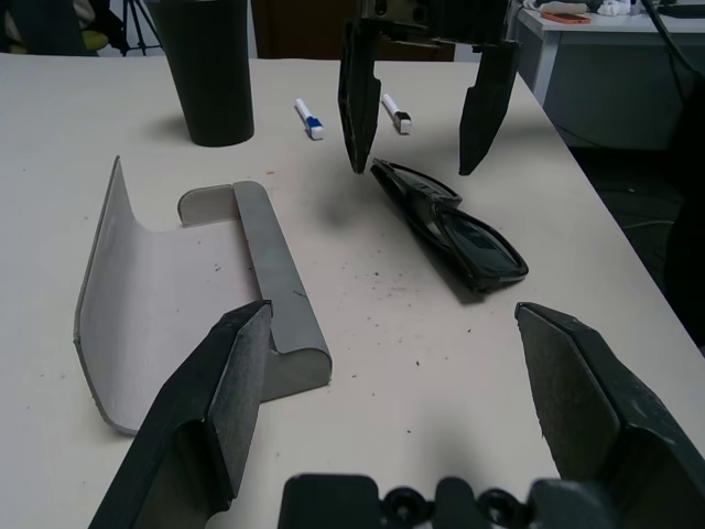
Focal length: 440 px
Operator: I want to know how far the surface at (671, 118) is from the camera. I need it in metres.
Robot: 1.580
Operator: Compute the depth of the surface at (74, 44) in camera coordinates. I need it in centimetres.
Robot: 129.3
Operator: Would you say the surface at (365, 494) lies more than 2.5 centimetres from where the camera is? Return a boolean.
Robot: true
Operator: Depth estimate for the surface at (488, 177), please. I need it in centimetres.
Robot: 32.2
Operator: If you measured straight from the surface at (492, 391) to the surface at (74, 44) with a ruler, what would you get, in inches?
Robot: 63.5
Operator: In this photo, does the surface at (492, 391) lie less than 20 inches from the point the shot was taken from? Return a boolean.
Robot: true
